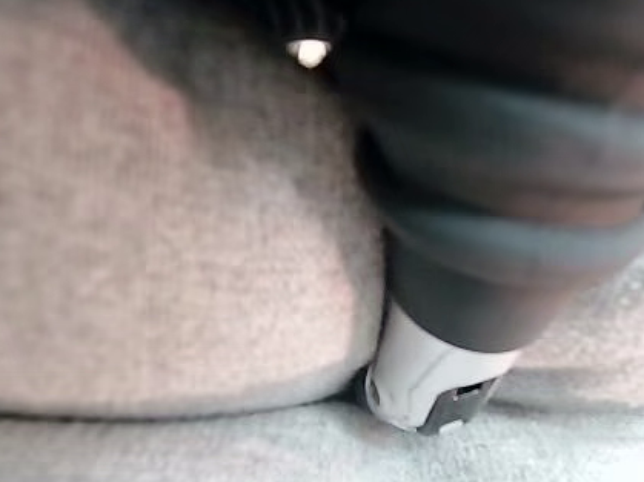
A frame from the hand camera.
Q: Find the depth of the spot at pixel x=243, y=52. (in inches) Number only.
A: 2.9
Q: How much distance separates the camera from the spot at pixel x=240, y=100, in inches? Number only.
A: 2.8
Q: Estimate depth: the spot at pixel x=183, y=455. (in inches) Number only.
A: 2.7
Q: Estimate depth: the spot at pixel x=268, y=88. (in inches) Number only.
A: 2.9
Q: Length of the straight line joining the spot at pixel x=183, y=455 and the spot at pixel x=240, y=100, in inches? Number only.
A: 2.1
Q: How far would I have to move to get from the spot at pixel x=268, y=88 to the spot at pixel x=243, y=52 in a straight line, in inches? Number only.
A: 0.2
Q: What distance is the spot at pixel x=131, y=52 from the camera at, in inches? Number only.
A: 2.6
